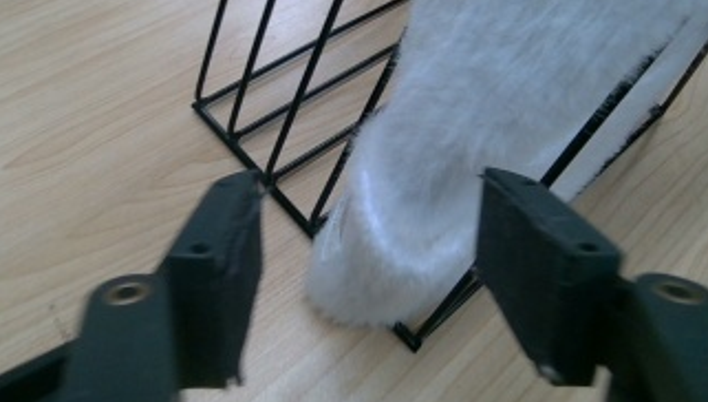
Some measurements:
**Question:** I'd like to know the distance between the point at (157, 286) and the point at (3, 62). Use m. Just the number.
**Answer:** 0.267

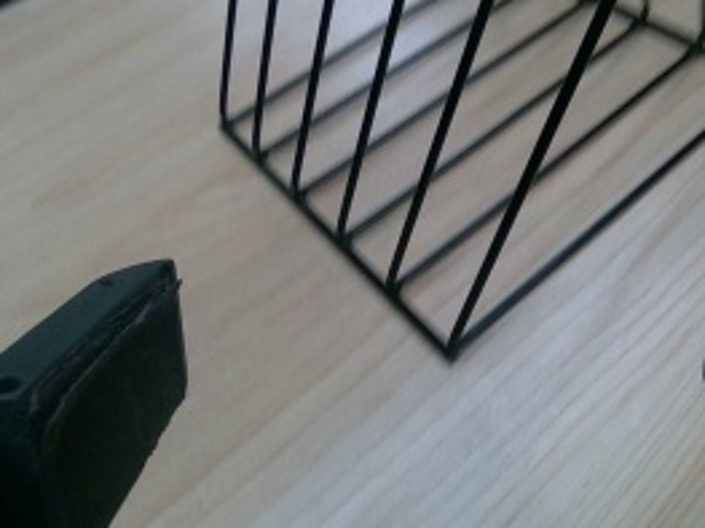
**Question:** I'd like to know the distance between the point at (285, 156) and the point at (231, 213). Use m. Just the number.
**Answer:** 0.036

